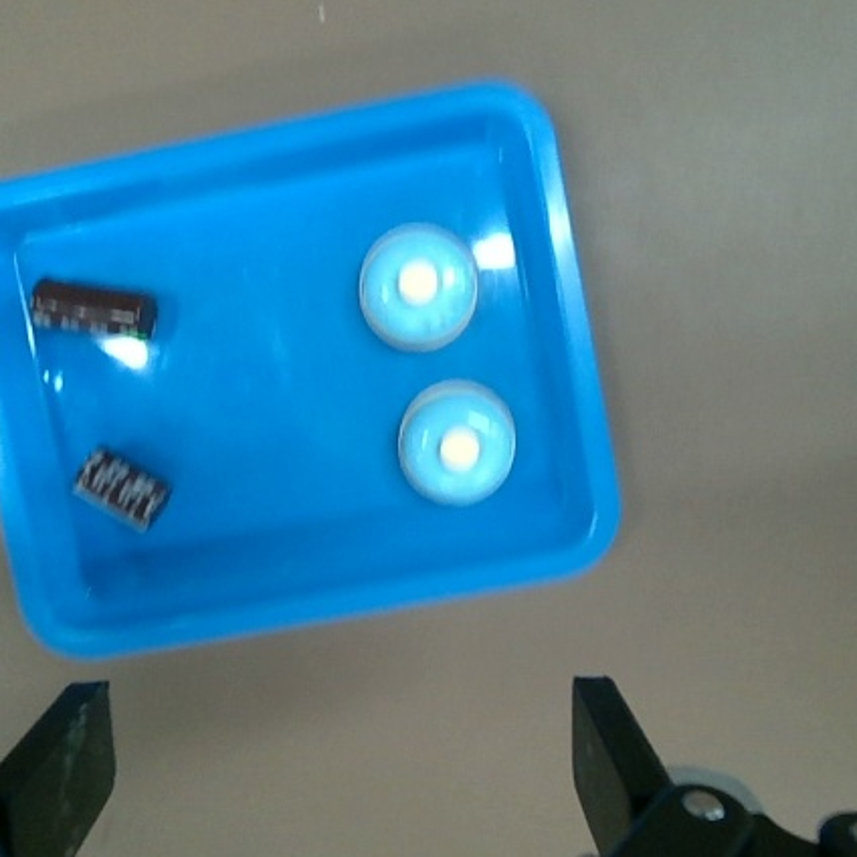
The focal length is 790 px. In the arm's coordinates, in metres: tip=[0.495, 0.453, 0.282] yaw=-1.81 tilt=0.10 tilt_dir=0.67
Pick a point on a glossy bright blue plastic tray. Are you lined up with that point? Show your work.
Glossy bright blue plastic tray: pixel (263, 397)
Going straight down, the gripper lands at: (407, 485)
Gap right in the picture ≈ -0.080 m
Gap up in the picture ≈ 0.051 m
Picture right, in the arm's axes = (cos(yaw), sin(yaw)) = (cos(-1.81), sin(-1.81)) = (-0.237, -0.972)
Picture up, in the arm's axes = (-sin(yaw), cos(yaw)) = (0.972, -0.237)
Move = gap right × picture right + gap up × picture up = -0.080 × (-0.237, -0.972) + 0.051 × (0.972, -0.237) = (0.069, 0.066) m
Target = tip + move = (0.495, 0.453) + (0.069, 0.066) = (0.564, 0.519) m
Distance to move = √(0.069² + 0.066²) = 0.095 m
Lined up (within 0.02 m)? 0.095 ≥ 0.02, so no
